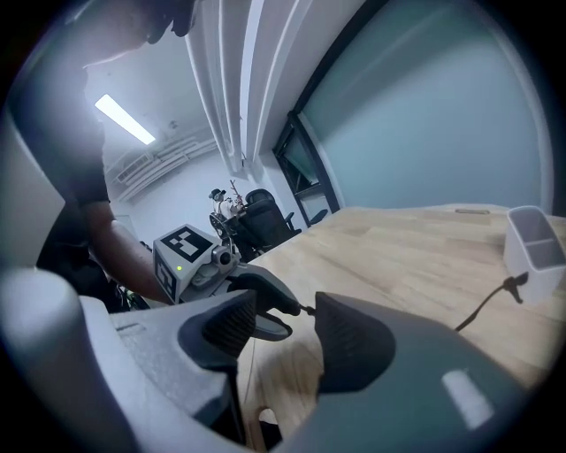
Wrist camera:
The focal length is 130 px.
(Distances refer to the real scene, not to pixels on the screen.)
direct distance point <249, 183>–point <255, 144>: 103.4 centimeters.
depth to point <334, 227>: 63.2 centimeters.
depth difference (point <276, 128> farther than point <364, 202>): 32.6 centimeters.
camera range to point <326, 210>: 112.9 centimeters.
point <255, 144> depth value: 198.0 centimeters.
point <367, 198> depth from viewpoint: 106.2 centimeters.
point <249, 183> z distance from camera: 289.3 centimeters.
